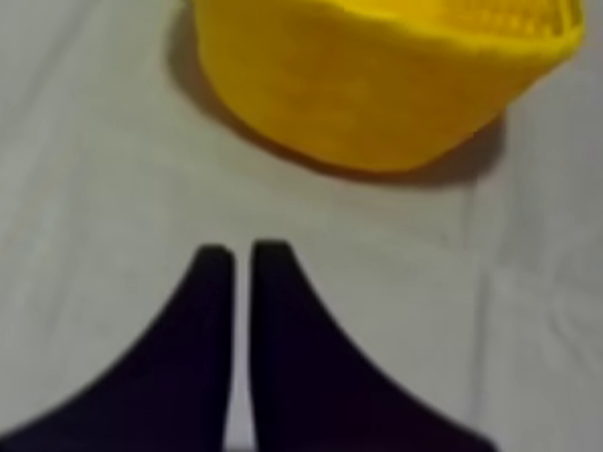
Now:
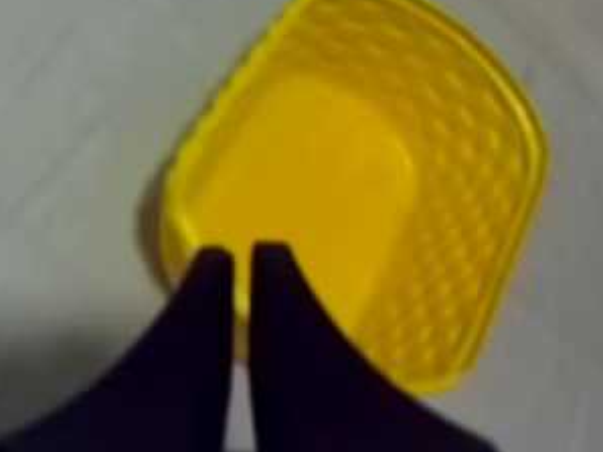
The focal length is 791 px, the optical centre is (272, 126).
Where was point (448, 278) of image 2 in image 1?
[511, 18]
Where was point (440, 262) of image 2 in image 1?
[495, 15]
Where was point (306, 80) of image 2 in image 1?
out of view
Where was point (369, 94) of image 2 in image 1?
out of view
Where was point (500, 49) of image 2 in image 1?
out of view
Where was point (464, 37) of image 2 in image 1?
out of view
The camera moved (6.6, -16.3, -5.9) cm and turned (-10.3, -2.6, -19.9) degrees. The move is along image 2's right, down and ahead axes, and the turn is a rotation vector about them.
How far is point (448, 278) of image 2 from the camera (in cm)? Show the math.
Same point in image 1: (511, 18)
Lens distortion: too large to triangulate
Depth: about 43.8 cm
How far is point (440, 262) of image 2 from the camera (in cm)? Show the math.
Same point in image 1: (495, 15)
Lens distortion: too large to triangulate
Depth: about 45.3 cm
